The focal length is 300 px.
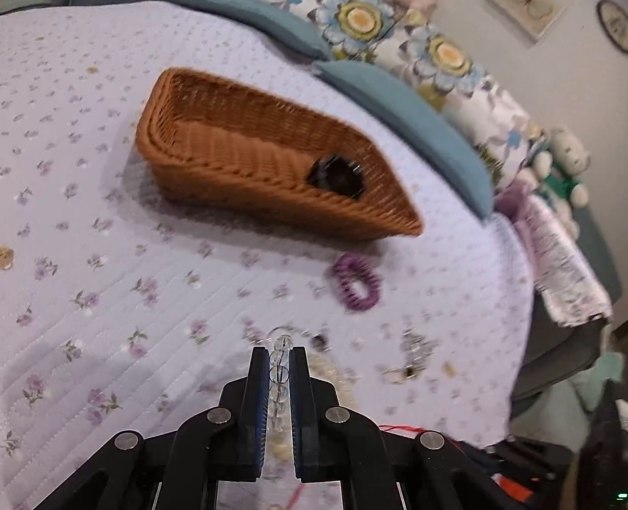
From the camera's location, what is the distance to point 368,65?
764 mm

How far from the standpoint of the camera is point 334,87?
2.448 feet

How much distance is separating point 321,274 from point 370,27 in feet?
3.34

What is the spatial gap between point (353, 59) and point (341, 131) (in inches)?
27.77

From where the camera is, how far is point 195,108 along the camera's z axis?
29.4 centimetres

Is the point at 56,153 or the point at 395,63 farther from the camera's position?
the point at 395,63

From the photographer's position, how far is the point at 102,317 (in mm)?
135

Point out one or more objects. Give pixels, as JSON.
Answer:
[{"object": "clear bead bracelet", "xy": [280, 374]}]

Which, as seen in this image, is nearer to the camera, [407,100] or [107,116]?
[107,116]

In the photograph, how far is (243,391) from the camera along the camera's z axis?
8.7 centimetres

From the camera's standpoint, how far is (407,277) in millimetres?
346

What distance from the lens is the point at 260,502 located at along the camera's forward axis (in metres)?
0.12

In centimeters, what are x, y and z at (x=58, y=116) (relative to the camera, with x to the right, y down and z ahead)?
(-24.9, -14.9, 19.8)

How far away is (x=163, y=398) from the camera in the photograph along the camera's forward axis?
13.0cm

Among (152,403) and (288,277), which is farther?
(288,277)

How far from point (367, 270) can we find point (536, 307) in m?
0.51

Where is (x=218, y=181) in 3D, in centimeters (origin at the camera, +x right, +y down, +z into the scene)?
(-6.3, -5.0, 19.0)

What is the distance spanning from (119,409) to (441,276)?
0.40 meters
